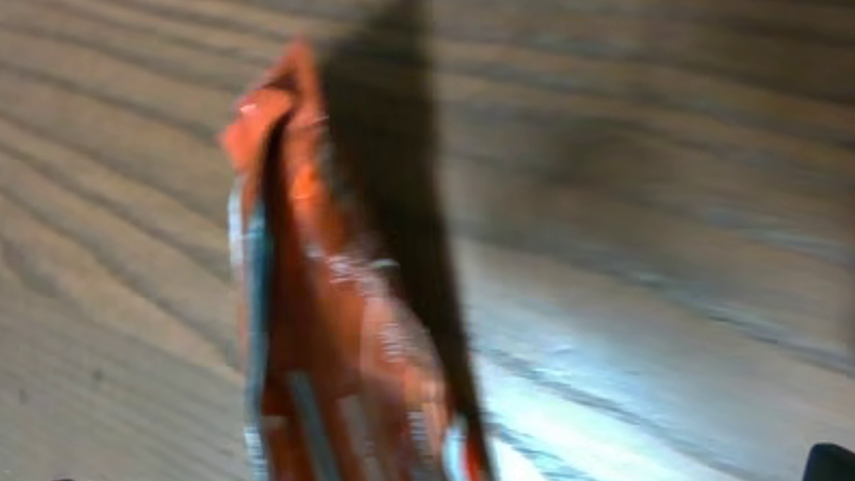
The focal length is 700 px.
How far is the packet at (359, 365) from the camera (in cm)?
13.5
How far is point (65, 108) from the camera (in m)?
0.19
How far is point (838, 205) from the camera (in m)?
0.11
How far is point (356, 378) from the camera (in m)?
0.14
